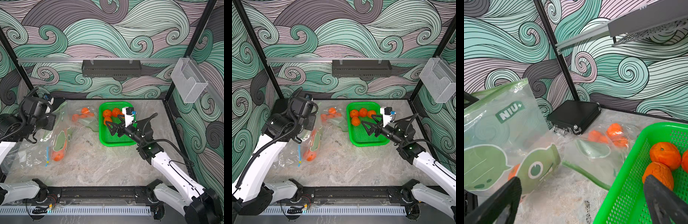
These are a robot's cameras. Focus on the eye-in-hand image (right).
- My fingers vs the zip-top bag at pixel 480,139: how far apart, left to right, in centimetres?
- Left 20.5 centimetres.
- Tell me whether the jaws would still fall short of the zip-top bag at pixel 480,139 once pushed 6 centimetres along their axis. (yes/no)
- Yes.
